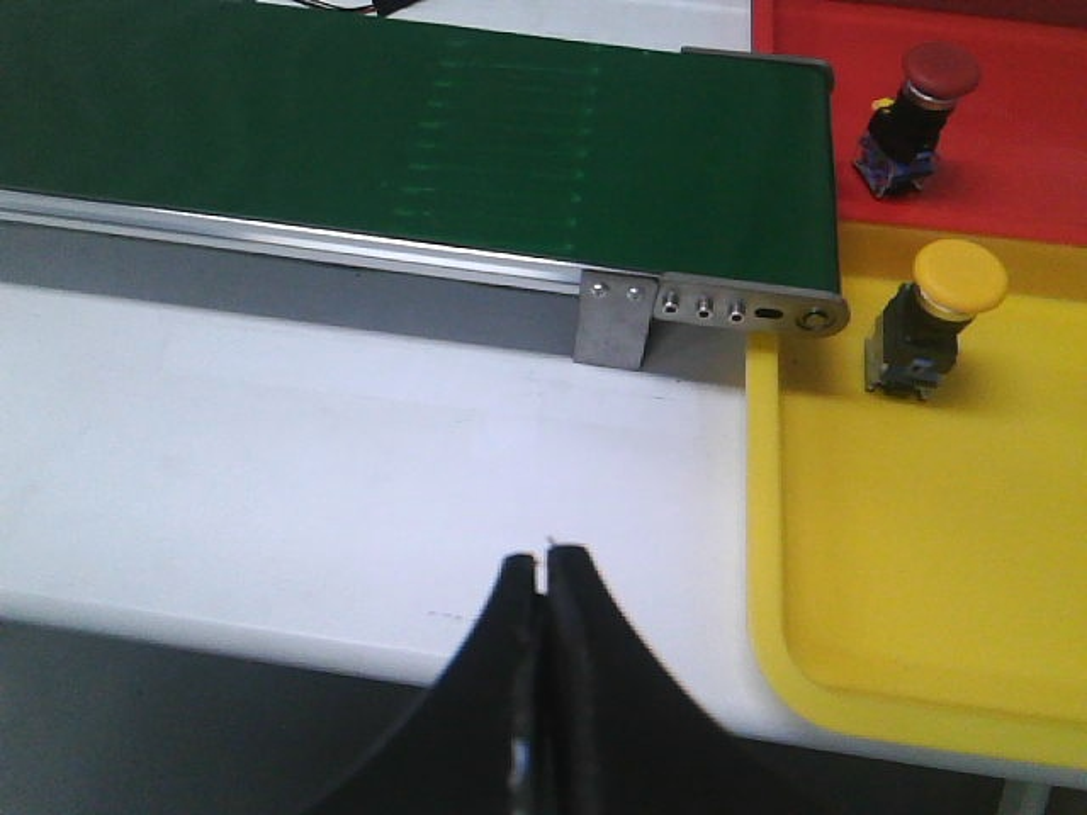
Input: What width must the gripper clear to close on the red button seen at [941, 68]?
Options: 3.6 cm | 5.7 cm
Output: 3.6 cm
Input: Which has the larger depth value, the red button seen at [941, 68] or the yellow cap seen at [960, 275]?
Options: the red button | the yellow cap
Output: the red button
